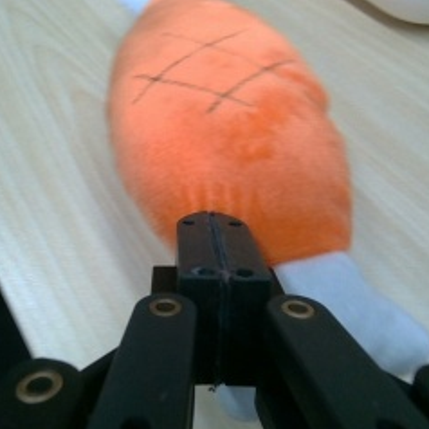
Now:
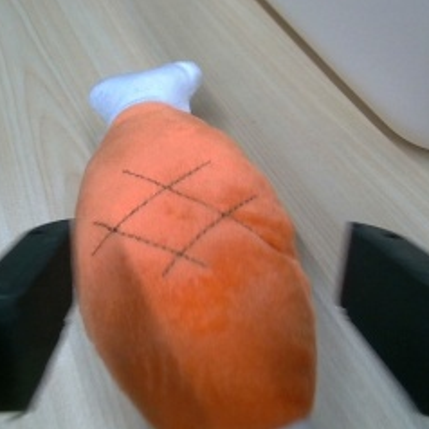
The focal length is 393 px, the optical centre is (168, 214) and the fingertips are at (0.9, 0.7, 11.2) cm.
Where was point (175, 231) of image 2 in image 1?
[219, 77]
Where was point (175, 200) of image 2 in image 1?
[217, 55]
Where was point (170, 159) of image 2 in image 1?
[209, 24]
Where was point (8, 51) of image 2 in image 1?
out of view
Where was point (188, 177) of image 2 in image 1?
[228, 38]
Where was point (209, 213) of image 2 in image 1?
[251, 66]
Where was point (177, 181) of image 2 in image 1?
[217, 41]
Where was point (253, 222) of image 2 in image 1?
[293, 78]
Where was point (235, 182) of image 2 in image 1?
[273, 46]
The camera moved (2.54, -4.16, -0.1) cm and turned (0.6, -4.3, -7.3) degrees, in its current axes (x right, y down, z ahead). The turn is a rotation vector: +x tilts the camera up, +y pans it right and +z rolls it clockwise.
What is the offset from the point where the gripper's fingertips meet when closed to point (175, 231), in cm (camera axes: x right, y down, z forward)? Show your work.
Match in image 1: (219, 77)
Lens distortion: small
Without the rotation = (219, 77) rotated by (-0.6, 4.3, 7.3) degrees = (266, 89)
Disparity in y = 89 - 231 = -142 px
Pixels from centre = 89 - 214 = -125 px
Depth = (focal length · move down - pixels from centre · move ahead) / disparity = (393 · (-4.16) - (-125) · (-0.1)) / (-142) = (-1634.88 - 12.5) / (-142) = -1647.38 / (-142) = 11.6 cm
Right of the camera = (x - centre x) · depth / focal length = (175 - 168) · 11.6 / 393 = 0.2 cm
Down from the camera = (y - centre y) · depth / focal length = (231 - 214) · 11.6 / 393 = 0.5 cm
Offset = (right, down, depth) - fingertips = (0.2, 0.5, 11.6) - (0.9, 0.7, 11.2) = (-0.7, -0.2, 0.4) cm
Would closing now pinch that exact spot? yes
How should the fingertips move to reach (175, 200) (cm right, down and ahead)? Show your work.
Match in image 1: (217, 55)
Lens distortion: small
Without the rotation = (217, 55) rotated by (-0.6, 4.3, 7.3) degrees = (267, 67)
Disparity in y = 67 - 200 = -133 px
Pixels from centre = 67 - 214 = -147 px
Depth = (focal length · move down - pixels from centre · move ahead) / disparity = (393 · (-4.16) - (-147) · (-0.1)) / (-133) = (-1634.88 - 14.7) / (-133) = -1649.58 / (-133) = 12.4 cm
Right of the camera = (x - centre x) · depth / focal length = (175 - 168) · 12.4 / 393 = 0.2 cm
Down from the camera = (y - centre y) · depth / focal length = (200 - 214) · 12.4 / 393 = -0.4 cm
Offset = (right, down, depth) - fingertips = (0.2, -0.4, 12.4) - (0.9, 0.7, 11.2) = (-0.7, -1.1, 1.2) cm
Would closing now pinch that exact spot? maybe
